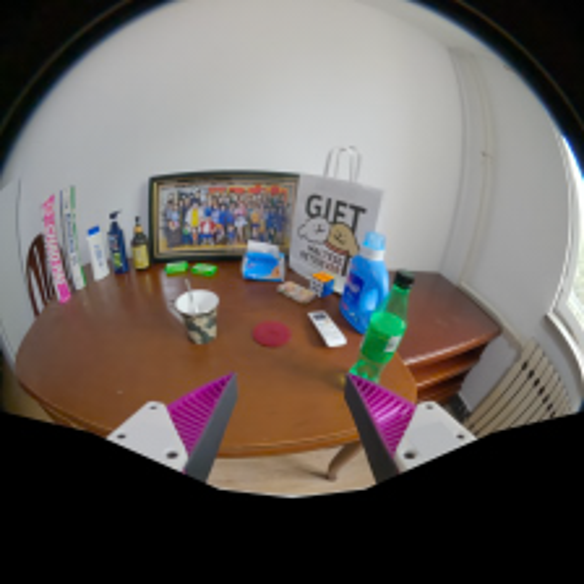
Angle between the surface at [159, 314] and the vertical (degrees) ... 90
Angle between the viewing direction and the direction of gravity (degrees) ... 60
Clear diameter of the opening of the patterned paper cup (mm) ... 86
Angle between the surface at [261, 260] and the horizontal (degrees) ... 89
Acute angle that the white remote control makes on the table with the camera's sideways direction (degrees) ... 82
